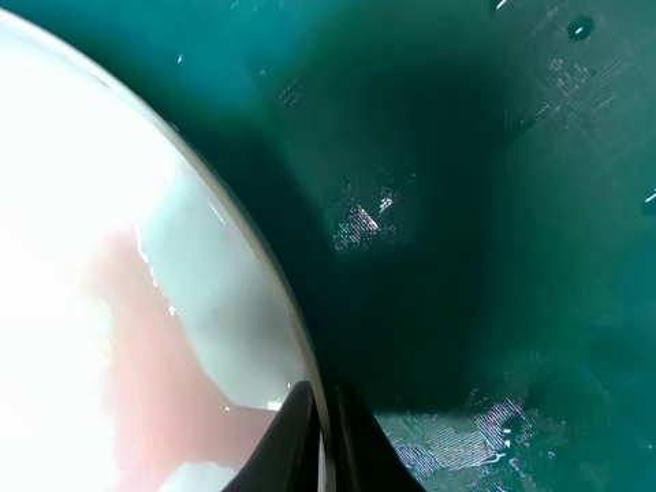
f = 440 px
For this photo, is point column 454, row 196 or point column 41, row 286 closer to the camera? point column 454, row 196
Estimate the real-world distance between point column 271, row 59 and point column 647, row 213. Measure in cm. 7.3
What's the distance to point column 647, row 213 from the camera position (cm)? 7.6
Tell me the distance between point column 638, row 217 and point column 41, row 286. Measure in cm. 13.1
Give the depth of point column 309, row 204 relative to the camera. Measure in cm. 9.0
